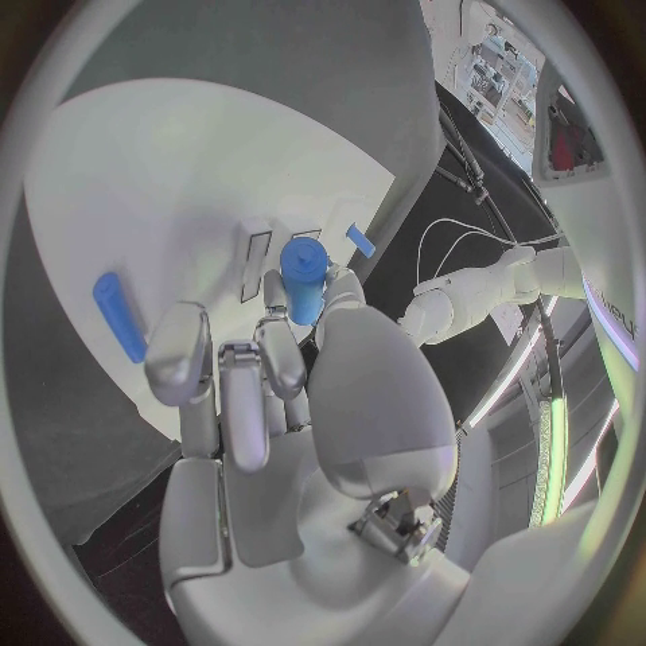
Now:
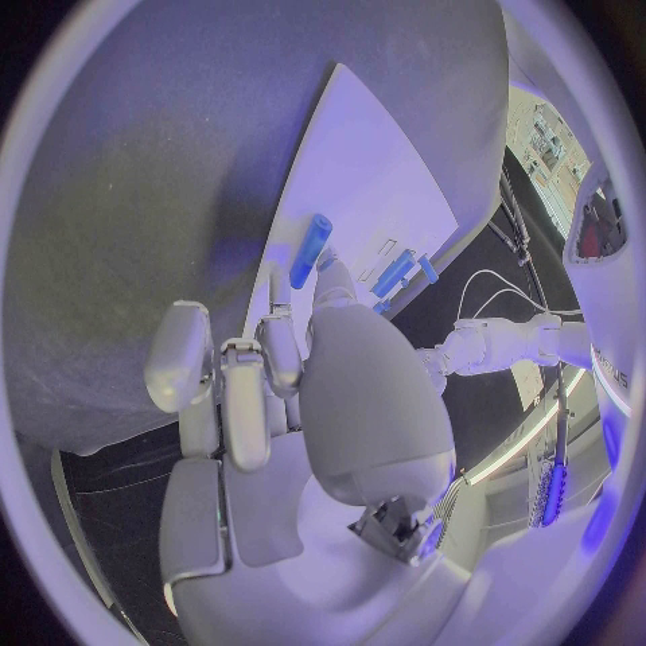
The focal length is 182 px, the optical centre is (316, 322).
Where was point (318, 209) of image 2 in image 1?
[102, 273]
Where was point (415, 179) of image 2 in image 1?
[258, 132]
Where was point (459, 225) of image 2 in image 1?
[394, 178]
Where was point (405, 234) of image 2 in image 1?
[299, 215]
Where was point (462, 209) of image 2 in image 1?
[390, 157]
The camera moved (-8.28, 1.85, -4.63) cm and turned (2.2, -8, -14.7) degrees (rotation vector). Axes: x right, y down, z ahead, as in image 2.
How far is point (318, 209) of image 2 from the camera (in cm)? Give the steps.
Match in image 1: (102, 273)
Lens distortion: too large to triangulate
Depth ≈ 10.6 cm
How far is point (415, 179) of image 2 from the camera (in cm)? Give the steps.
Match in image 1: (258, 132)
Lens distortion: too large to triangulate
Depth ≈ 12.2 cm
